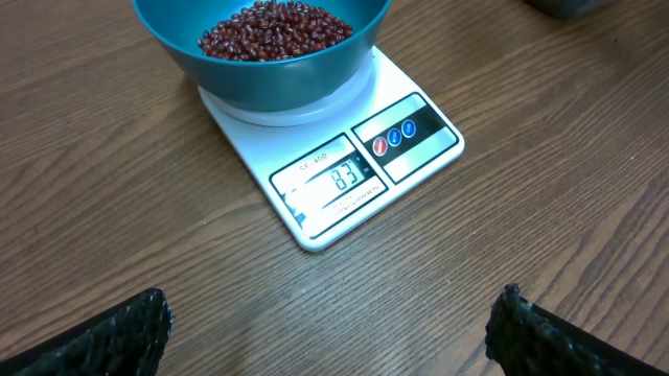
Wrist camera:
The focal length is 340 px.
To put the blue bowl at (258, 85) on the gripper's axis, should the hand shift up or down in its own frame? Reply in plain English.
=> Go up.
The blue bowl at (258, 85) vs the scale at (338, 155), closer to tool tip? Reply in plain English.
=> It's the blue bowl that's closer.
